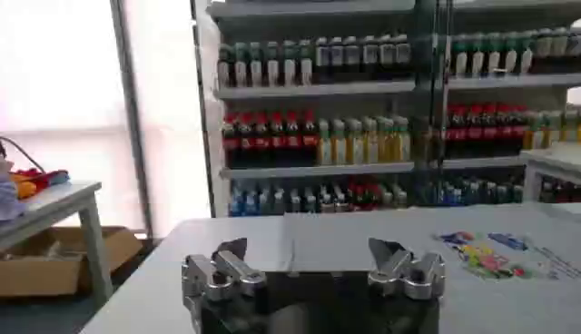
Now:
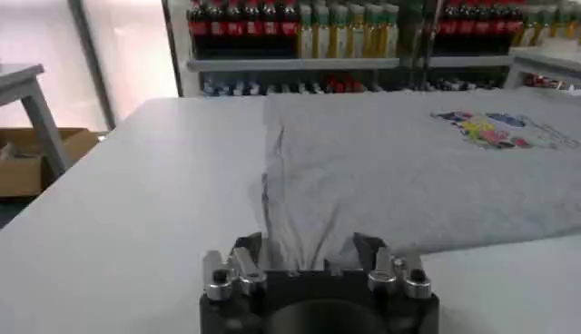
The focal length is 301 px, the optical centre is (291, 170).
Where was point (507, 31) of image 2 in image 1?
[516, 135]
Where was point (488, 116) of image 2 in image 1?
[490, 237]
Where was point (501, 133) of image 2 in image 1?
[500, 260]
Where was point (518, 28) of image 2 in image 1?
[526, 132]
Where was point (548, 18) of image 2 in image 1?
[555, 122]
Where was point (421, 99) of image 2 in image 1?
[427, 217]
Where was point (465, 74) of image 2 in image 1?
[483, 173]
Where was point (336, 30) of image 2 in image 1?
[352, 141]
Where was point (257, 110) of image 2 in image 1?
[274, 229]
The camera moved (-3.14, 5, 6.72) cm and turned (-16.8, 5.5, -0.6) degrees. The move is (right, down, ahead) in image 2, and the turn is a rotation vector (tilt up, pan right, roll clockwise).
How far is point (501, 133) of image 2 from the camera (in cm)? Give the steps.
Same point in image 1: (500, 260)
Lens distortion: small
Without the rotation = (500, 260) rotated by (16.8, -5.5, 0.6) degrees = (452, 169)
Shift in x = 452 - 501 = -49 px
Pixels from centre = 452 - 291 = 161 px
Depth = (focal length · move right - pixels from centre · move ahead) / shift = (301 · (-3.14) - 161 · 6.72) / (-49) = (-945.14 - 1081.92) / (-49) = -2027.06 / (-49) = 41.4 cm
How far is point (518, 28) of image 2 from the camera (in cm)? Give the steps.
Same point in image 1: (526, 132)
Lens distortion: small
Without the rotation = (526, 132) rotated by (16.8, -5.5, 0.6) degrees = (500, 45)
Shift in x = 500 - 518 = -18 px
Pixels from centre = 500 - 291 = 209 px
Depth = (focal length · move right - pixels from centre · move ahead) / shift = (301 · (-3.14) - 209 · 6.72) / (-18) = (-945.14 - 1404.48) / (-18) = -2349.62 / (-18) = 130.5 cm
